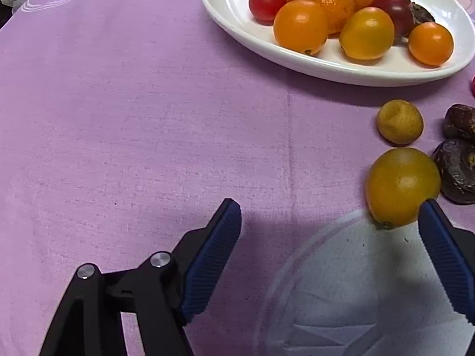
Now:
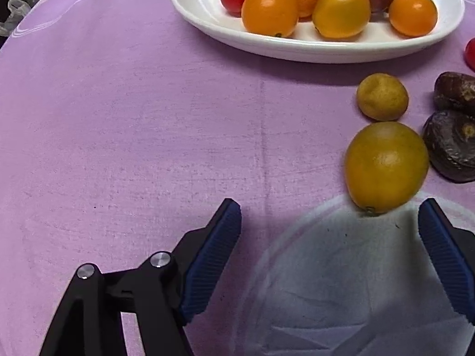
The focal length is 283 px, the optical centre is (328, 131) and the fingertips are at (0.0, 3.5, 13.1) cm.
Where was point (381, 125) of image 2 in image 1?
[402, 150]
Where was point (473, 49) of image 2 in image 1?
out of view
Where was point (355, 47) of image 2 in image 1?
[380, 73]
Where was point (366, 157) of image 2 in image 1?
[389, 179]
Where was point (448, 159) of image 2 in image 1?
[454, 184]
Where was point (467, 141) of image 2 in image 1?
[472, 169]
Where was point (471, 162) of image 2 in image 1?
[473, 188]
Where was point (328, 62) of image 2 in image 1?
[352, 83]
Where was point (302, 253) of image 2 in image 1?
[322, 260]
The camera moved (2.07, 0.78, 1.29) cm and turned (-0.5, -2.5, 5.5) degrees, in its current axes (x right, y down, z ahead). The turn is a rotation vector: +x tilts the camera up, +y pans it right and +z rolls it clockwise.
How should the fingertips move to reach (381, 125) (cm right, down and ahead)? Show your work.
Same point in image 1: (402, 150)
Lens distortion: small
Corrected for the turn = (402, 150) rotated by (0.5, 2.5, -5.5) degrees = (417, 140)
Parallax in x = 417 − 381 = 36 px
Pixels from centre = 417 − 328 = 89 px
Depth = (focal length × move right − pixels from centre × move ahead) / parallax = (283 × 2.07 − 89 × 1.29) / 36 = (585.81 − 114.81) / 36 = 471 / 36 = 13.1 cm
Right of the camera = (x − centre x) × depth / focal length = (381 − 328) × 13.1 / 283 = 2.5 cm
Down from the camera = (y − centre y) × depth / focal length = (125 − 131) × 13.1 / 283 = -0.3 cm
Offset = (right, down, depth) − fingertips = (2.5, -0.3, 13.1) − (0.0, 3.5, 13.1) = (2.5, -3.8, 0.0) cm
Between the fingers? no
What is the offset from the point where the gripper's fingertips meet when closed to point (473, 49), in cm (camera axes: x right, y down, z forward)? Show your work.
Same point in image 1: out of view, so can't triangulate
Estimated depth ≈ 19.6 cm
Right of the camera ≈ 11.5 cm
Down from the camera ≈ -6.4 cm
Offset = (right, down, depth) − fingertips = (11.5, -6.4, 19.6) − (0.0, 3.5, 13.1) = (11.5, -9.9, 6.5) cm
Between the fingers? no
